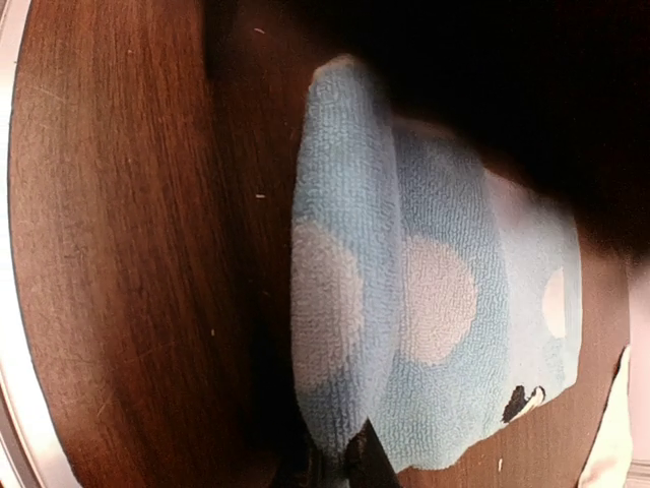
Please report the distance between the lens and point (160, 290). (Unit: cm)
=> It's about 8.2cm away.
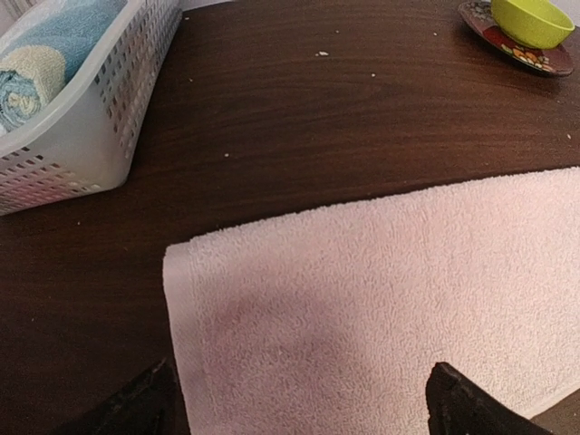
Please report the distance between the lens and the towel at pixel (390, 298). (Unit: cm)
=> It's about 15.4cm away.
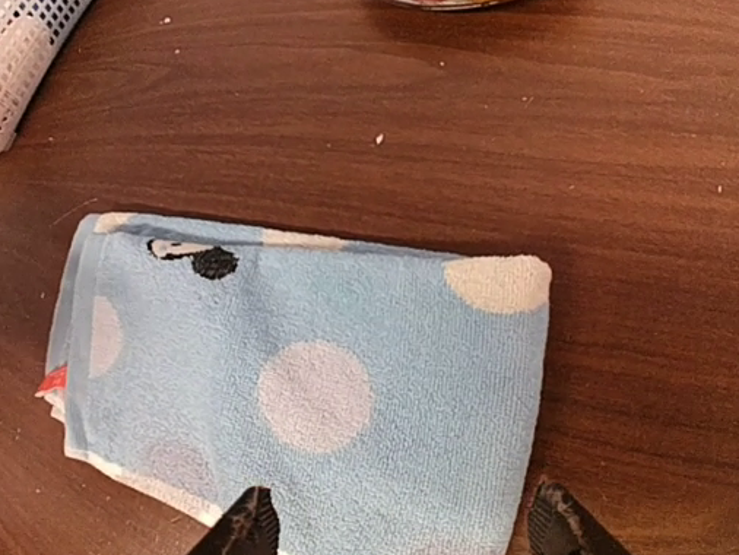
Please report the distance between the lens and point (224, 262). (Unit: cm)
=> It's about 21.5cm away.
